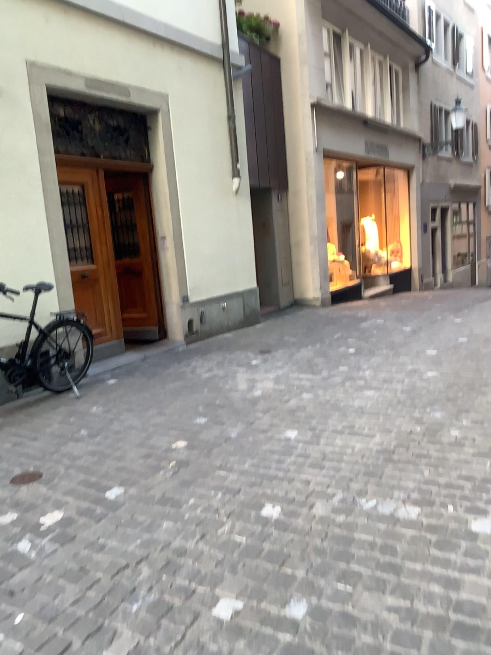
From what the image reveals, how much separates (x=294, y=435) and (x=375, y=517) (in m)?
1.19

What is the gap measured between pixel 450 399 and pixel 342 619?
8.15ft

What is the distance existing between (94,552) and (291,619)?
1.01 metres

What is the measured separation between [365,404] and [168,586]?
2375 millimetres

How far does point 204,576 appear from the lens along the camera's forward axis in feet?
7.19

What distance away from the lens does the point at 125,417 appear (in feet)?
13.9

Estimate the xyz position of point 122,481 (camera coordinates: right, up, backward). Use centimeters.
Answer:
(-70, -93, -314)

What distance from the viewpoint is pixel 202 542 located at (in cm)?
244

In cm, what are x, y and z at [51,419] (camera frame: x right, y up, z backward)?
(-152, -78, -427)

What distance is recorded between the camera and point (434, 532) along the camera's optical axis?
90.9 inches

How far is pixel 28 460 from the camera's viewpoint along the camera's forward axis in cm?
352

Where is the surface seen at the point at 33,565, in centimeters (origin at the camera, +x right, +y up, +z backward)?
(-93, -108, -239)

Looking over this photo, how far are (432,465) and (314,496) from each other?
69cm

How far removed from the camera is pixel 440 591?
1946mm

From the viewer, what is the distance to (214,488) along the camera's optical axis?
296 cm

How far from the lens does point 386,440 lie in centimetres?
338

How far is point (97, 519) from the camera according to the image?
2.74 metres
